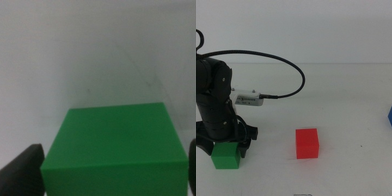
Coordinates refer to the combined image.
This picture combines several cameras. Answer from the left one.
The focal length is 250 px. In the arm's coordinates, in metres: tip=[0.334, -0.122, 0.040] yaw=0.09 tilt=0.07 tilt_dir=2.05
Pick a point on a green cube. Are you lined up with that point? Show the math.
Green cube: pixel (117, 147)
Going straight down, the gripper lands at: (120, 158)
Error right in the image ≈ -0.002 m
Error up in the image ≈ 0.014 m
Image right, in the arm's axes = (cos(yaw), sin(yaw)) = (cos(0.09), sin(0.09)) = (0.996, 0.090)
Image up, in the arm's axes = (-sin(yaw), cos(yaw)) = (-0.090, 0.996)
Move = error right × image right + error up × image up = -0.002 × (0.996, 0.090) + 0.014 × (-0.090, 0.996) = (-0.003, 0.014) m
New position = tip + move = (0.334, -0.122) + (-0.003, 0.014) = (0.331, -0.108) m
Distance to move = √((-0.003)² + 0.014²) = 0.014 m
Lined up (within 0.02 m)? 0.014 < 0.02, so yes
